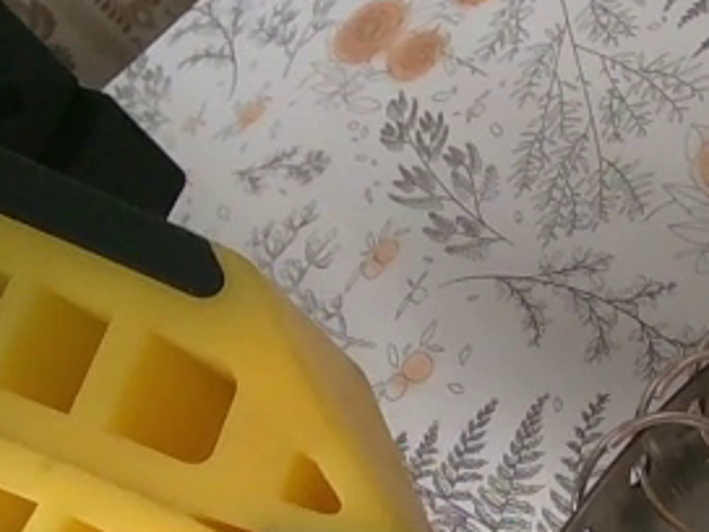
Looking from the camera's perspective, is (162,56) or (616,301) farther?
(162,56)

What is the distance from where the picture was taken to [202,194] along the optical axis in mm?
479

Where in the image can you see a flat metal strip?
(652, 515)

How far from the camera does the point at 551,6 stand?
16.17 inches

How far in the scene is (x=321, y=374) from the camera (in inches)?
4.13

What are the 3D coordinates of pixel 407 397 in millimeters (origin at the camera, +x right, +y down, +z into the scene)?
(18, 44, 335)

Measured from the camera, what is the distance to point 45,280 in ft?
0.347

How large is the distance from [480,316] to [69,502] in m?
0.248

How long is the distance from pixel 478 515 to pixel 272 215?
18.6cm

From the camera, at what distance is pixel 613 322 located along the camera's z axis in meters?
0.303

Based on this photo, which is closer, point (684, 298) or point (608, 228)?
point (684, 298)

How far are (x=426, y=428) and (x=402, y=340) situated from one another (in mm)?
39

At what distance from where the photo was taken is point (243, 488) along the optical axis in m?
0.098

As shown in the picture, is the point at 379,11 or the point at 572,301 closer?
the point at 572,301

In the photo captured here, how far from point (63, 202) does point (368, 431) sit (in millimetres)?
38

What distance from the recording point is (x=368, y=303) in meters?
0.372

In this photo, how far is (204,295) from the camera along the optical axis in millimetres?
105

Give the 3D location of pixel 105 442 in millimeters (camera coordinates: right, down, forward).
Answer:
(-23, 17, 100)
